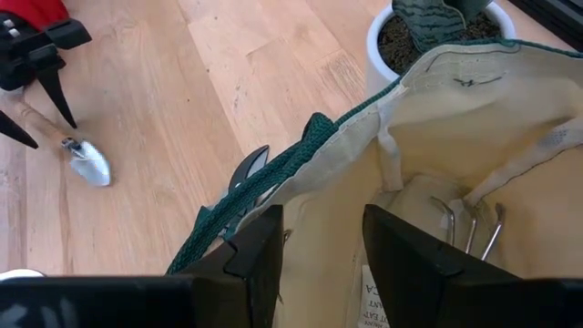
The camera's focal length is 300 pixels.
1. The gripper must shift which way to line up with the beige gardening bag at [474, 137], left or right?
Right
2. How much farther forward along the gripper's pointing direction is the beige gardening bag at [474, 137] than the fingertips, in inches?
Around 1.7 inches
